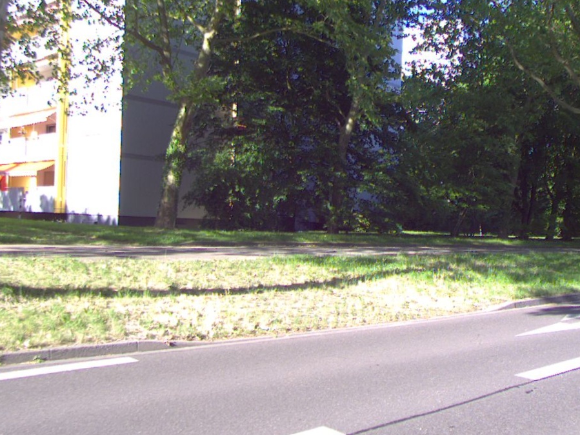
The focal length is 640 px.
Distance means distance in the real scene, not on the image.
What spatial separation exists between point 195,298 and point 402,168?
72.9 feet

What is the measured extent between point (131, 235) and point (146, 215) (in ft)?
44.1

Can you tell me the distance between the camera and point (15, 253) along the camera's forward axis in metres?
12.2

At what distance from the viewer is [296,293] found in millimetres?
11178

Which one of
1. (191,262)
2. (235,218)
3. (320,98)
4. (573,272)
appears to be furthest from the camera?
(320,98)

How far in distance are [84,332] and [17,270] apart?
3393 mm

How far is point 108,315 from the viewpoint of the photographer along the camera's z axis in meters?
8.16

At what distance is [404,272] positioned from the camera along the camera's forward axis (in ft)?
45.6

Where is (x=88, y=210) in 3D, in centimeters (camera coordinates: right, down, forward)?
(-1032, -37, 3257)

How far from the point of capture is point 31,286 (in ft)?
29.1

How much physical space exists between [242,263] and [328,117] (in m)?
19.3

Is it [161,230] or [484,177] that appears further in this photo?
[484,177]

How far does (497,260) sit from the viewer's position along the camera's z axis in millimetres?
17772

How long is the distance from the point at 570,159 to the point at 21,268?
33980 millimetres

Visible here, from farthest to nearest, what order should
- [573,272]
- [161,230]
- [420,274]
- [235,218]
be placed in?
1. [235,218]
2. [161,230]
3. [573,272]
4. [420,274]

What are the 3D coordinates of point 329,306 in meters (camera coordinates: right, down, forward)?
(0.64, 1.40, 10.44)

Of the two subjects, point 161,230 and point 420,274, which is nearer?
point 420,274

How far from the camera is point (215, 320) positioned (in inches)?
347

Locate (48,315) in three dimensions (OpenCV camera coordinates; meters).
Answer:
(-2.95, 1.14, 7.73)

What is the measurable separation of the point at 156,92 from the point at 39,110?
8265mm

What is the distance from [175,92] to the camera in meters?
20.0

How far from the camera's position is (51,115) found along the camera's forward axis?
3799cm
